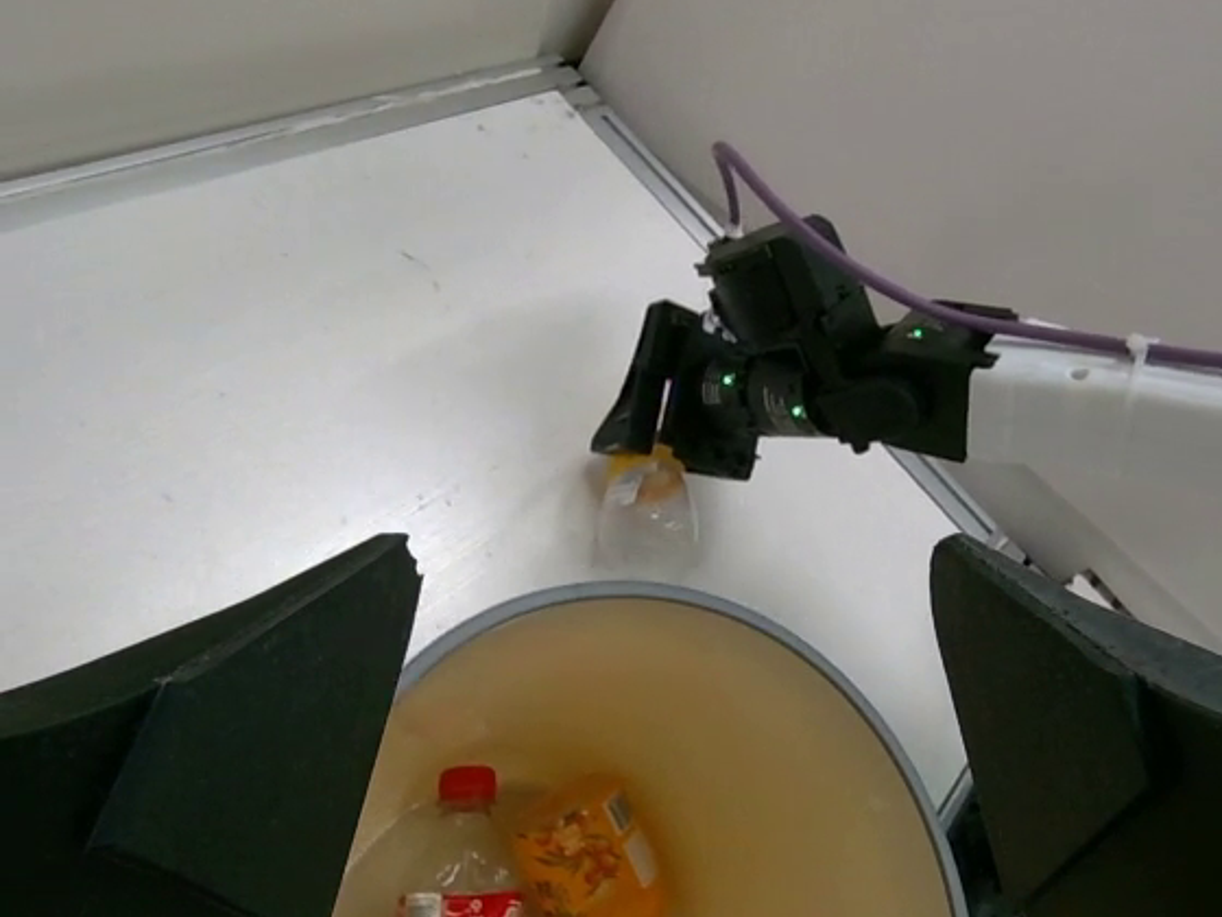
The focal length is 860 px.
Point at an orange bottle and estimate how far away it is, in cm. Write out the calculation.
Pixel: (585, 883)
Opposite edges: (537, 909), (651, 846)
Apparent size = sqrt((651 - 537)^2 + (909 - 846)^2) = 130 px
Physical size: about 6.7 cm
Distance = focal length * physical size / apparent size = 860 * 6.7 / 130 = 44.3 cm
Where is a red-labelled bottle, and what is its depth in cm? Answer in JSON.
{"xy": [448, 894], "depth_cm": 40.5}
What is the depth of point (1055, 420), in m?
0.399
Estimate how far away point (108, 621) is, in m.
0.453
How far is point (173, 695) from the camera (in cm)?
8.2
